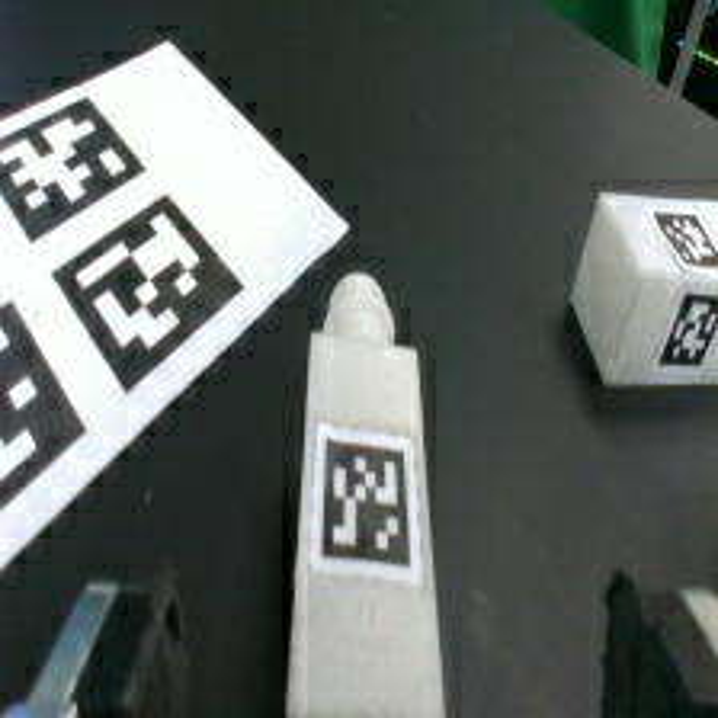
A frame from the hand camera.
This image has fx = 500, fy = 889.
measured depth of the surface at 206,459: 15.5cm
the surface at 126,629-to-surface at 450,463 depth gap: 9.4cm
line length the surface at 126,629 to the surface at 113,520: 7.7cm
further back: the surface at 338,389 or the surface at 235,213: the surface at 235,213
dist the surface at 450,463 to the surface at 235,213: 10.9cm
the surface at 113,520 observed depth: 14.2cm
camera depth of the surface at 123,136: 22.9cm
